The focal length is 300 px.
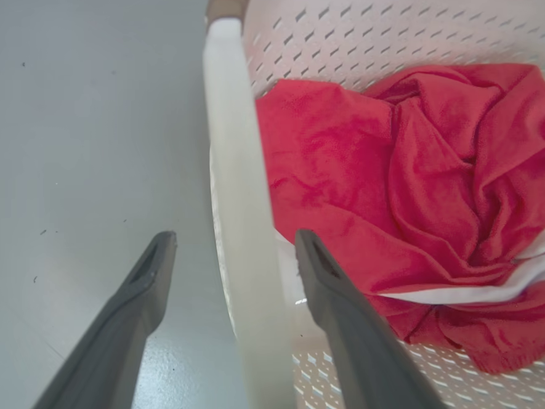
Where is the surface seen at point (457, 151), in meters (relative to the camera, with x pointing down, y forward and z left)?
(-0.032, 0.193, -0.110)

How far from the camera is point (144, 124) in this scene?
0.24m

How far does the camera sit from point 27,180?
216mm

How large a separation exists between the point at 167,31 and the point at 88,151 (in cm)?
12.0

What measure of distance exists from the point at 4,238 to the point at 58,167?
6.7 centimetres

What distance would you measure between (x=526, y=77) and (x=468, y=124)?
1.76 inches

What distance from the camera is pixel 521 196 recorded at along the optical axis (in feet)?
0.60

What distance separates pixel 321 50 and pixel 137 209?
6.69 inches

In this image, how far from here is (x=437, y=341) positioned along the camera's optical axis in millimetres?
202

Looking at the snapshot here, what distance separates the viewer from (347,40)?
0.570 ft

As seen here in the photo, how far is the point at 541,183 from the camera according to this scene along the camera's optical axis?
179mm

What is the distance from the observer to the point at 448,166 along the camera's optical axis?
0.623 feet

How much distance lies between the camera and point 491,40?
19.7 cm

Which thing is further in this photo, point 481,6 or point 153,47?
point 153,47

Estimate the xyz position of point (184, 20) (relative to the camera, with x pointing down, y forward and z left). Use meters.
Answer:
(-0.158, 0.257, 0.075)

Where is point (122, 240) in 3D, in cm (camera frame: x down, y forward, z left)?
(2.8, 22.7, 11.7)

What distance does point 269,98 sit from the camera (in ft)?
0.62

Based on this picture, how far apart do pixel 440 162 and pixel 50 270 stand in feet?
0.91

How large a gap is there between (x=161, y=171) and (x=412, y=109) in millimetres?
181
